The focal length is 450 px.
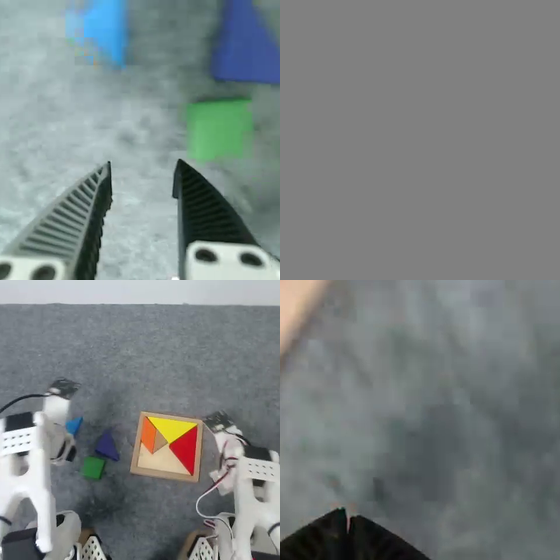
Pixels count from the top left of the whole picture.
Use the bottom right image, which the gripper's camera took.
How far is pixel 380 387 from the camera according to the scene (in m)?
0.117

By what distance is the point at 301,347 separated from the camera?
112 mm

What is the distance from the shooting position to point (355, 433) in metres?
0.120

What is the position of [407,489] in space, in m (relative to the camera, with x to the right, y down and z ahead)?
(-0.003, 0.019, 0.126)

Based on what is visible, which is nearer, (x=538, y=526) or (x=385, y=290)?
(x=385, y=290)

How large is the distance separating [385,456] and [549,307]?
0.055 metres

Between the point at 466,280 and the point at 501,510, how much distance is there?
0.206 feet

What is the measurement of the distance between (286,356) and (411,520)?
0.187 feet

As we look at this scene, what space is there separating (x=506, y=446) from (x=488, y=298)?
38 mm

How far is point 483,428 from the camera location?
0.122 m

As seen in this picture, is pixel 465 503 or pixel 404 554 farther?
pixel 465 503

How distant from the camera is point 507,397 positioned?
0.120 metres

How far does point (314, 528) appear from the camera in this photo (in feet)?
0.354

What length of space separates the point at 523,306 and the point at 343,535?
0.231 feet

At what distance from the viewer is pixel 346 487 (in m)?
0.125

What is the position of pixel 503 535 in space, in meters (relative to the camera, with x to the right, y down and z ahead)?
(0.024, 0.034, 0.133)

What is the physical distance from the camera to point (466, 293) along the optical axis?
4.39 inches

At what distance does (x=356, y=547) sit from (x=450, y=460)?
0.035 meters

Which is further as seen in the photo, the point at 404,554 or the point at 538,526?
the point at 538,526

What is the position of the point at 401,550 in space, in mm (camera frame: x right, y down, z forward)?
(-4, 31, 106)

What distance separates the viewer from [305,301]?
102mm
